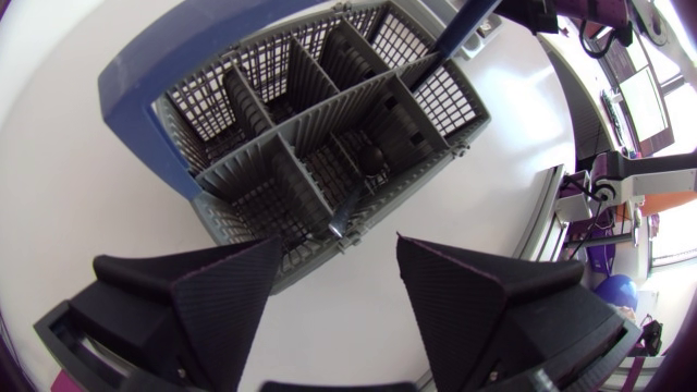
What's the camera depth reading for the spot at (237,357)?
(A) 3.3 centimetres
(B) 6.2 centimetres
(B)
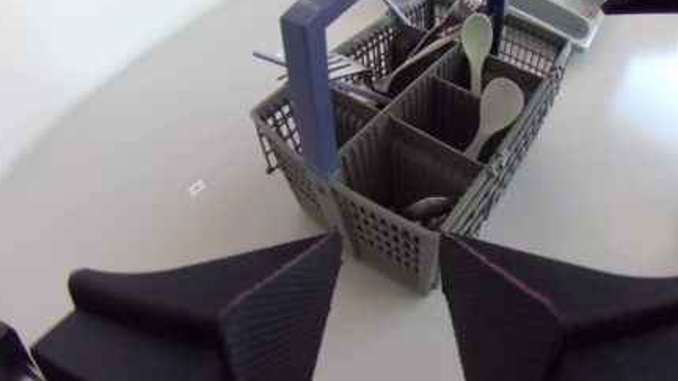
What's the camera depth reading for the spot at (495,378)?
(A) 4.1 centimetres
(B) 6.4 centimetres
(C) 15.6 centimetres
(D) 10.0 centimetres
(B)
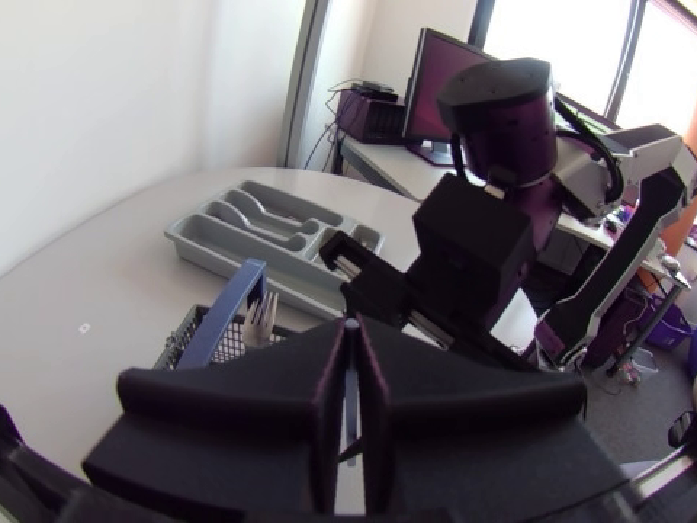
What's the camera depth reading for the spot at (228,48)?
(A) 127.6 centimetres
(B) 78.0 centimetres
(B)
